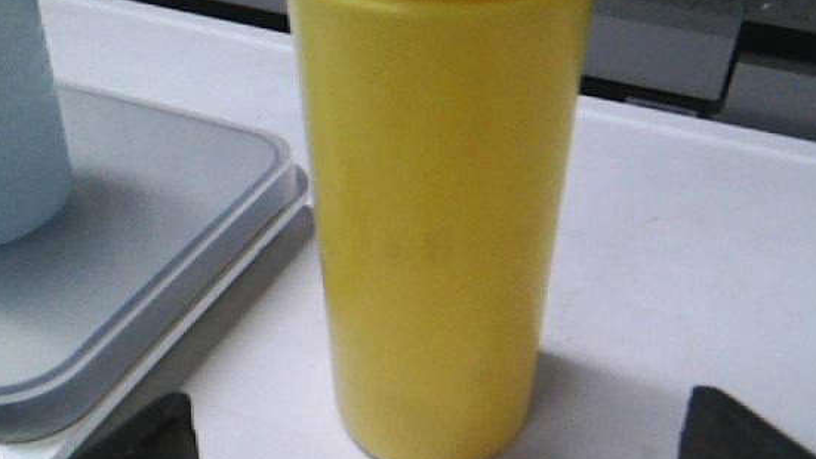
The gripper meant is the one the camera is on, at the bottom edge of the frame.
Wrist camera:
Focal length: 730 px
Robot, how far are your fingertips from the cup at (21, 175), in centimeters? 17.5 centimetres
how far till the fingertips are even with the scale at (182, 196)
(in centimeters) 14.9 centimetres
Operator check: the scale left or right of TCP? left
